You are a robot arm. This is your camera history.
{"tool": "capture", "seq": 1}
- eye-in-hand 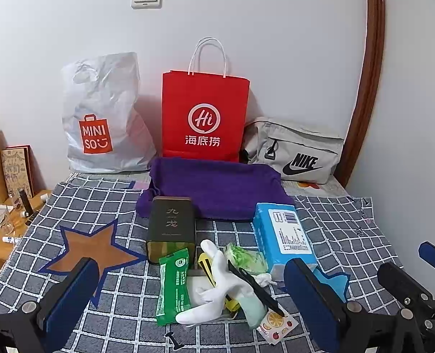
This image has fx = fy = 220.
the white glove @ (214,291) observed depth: 0.238 m.
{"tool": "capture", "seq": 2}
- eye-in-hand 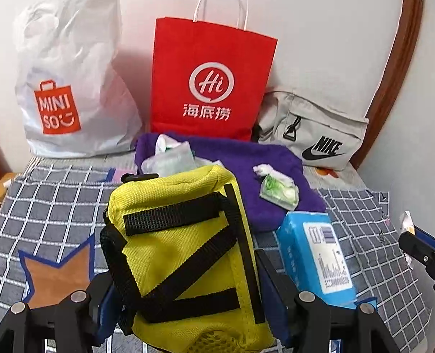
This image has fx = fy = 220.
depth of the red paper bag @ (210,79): 0.394 m.
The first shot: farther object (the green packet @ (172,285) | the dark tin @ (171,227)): The dark tin.
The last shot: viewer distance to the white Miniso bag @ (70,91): 0.268 m.
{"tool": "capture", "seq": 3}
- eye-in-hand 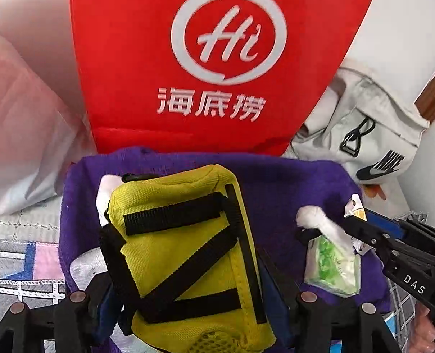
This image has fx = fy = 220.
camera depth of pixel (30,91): 0.119 m.
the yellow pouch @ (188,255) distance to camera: 0.102 m.
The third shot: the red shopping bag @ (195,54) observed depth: 0.145 m.
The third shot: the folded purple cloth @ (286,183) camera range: 0.267 m.
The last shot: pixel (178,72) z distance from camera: 0.155 m.
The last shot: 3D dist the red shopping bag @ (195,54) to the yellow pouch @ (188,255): 0.135 m.
